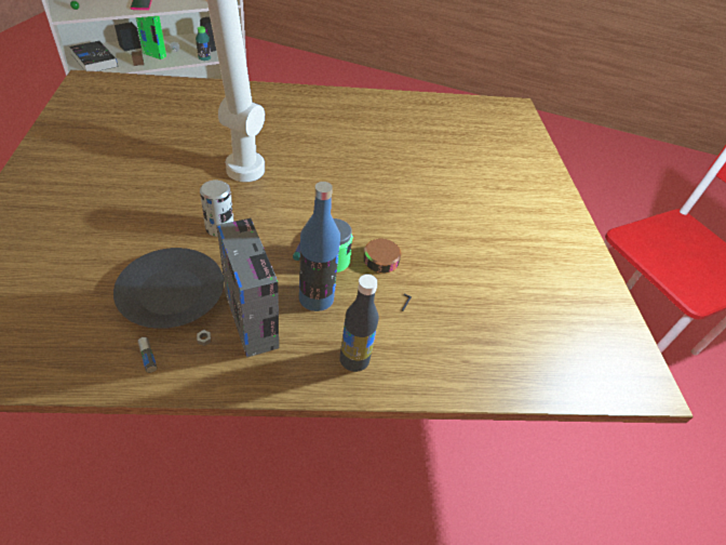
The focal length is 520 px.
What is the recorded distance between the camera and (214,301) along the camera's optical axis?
106.4cm

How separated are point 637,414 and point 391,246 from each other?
59.7 cm

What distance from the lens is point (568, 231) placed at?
1366mm

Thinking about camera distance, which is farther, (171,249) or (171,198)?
(171,198)

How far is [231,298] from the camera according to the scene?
1.009 m

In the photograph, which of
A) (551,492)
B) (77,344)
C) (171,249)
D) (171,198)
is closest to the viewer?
(77,344)

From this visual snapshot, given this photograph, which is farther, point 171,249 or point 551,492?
point 551,492

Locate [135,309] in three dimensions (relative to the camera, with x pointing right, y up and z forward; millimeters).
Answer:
(-461, -75, 1039)

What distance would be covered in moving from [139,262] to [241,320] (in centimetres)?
33.4

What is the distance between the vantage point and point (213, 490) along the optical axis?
1640 mm

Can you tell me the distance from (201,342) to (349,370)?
29.3 cm

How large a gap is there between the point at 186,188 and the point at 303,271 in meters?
0.491

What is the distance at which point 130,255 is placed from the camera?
114.8cm

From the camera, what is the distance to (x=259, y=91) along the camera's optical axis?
168.0cm

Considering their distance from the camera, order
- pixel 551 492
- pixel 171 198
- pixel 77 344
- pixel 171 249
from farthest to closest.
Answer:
pixel 551 492 → pixel 171 198 → pixel 171 249 → pixel 77 344

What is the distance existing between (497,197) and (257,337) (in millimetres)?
795

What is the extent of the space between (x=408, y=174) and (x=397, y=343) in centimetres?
57.4

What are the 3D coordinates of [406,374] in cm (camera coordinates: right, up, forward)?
(8.4, -19.9, 102.1)

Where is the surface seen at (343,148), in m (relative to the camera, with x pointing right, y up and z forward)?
(-0.060, 0.358, 1.511)

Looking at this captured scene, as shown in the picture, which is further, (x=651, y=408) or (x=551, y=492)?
(x=551, y=492)

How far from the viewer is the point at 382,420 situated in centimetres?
187.1

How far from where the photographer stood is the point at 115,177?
1.320 m

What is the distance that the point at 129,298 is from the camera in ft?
3.459
